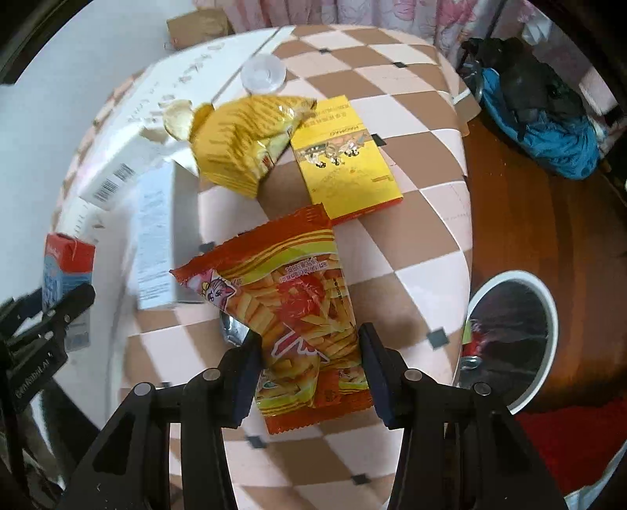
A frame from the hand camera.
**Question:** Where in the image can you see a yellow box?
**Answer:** column 347, row 157

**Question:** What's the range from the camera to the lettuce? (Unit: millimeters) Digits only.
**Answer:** no lettuce in this image

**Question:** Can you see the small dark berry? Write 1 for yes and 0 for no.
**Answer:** 0

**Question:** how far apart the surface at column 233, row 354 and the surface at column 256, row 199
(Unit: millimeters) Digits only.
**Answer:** 111

